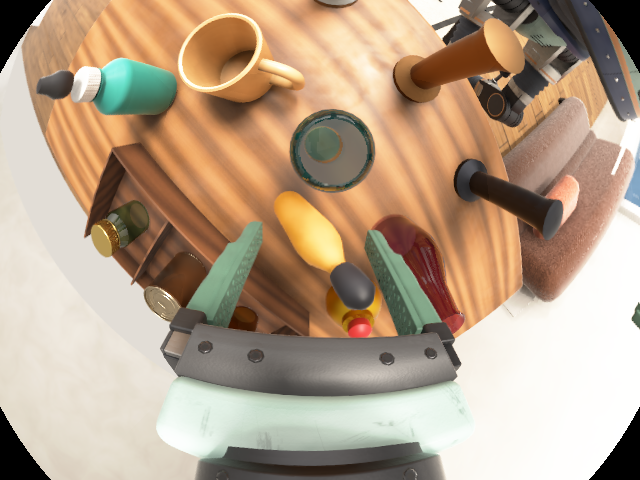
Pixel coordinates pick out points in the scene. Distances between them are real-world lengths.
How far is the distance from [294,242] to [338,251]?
0.132 feet

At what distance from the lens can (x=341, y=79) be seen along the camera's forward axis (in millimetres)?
189

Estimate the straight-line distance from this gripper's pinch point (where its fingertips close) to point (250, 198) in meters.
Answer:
0.122

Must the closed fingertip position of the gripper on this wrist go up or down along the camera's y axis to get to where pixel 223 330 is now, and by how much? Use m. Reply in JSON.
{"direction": "down", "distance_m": 0.031}

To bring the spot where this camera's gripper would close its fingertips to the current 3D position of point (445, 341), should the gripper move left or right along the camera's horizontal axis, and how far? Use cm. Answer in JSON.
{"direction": "right", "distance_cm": 5.4}

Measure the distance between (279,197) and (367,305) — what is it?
0.538 feet

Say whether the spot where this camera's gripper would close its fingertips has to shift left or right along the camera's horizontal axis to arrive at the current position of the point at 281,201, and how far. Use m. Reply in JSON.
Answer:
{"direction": "left", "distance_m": 0.036}

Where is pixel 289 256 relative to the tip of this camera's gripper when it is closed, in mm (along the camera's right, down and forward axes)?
(-36, 26, 118)

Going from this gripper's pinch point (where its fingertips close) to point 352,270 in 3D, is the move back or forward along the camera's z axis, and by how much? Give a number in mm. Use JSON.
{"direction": "back", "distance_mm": 48}

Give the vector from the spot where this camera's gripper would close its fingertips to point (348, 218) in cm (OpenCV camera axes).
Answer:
(3.9, -2.3, 9.6)

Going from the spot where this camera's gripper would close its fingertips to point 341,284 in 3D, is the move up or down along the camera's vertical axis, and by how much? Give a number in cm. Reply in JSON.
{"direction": "down", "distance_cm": 2.8}

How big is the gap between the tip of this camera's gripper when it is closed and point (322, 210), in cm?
9.6

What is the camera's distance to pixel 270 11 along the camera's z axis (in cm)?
14.3

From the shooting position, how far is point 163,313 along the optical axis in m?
0.225

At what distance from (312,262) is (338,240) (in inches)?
0.95

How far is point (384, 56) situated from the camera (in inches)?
6.87

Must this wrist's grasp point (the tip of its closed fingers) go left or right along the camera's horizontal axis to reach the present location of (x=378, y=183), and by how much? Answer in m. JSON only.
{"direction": "right", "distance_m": 0.073}

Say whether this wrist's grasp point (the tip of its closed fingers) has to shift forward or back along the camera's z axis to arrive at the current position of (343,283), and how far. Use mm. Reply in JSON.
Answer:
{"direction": "back", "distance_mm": 52}

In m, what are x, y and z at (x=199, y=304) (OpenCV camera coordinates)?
(-0.050, 0.027, 0.077)

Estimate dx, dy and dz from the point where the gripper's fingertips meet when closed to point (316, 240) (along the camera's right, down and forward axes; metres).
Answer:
(0.002, 0.004, -0.019)
